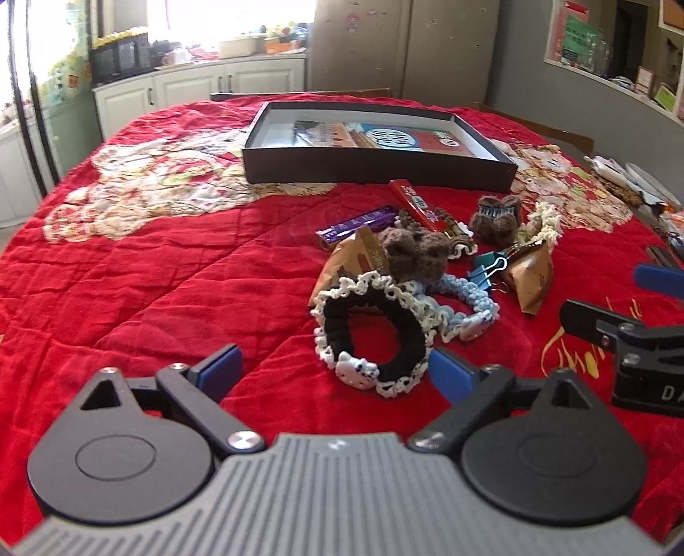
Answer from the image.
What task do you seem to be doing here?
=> You seem to be getting ready to pick up small items from a pile, perhaps to put them in the box.
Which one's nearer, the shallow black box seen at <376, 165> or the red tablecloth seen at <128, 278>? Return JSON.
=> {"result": "red tablecloth"}
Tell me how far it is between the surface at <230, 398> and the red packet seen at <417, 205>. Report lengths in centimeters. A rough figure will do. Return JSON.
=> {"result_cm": 21}
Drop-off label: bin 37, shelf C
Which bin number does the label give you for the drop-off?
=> The label gives bin 37.
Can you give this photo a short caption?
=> Crocheted hair ties, wrapped snacks and a shallow box sit on a red quilted cover.
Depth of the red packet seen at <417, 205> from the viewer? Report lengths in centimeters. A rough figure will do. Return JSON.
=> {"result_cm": 27}
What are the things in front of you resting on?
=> A red quilted cloth
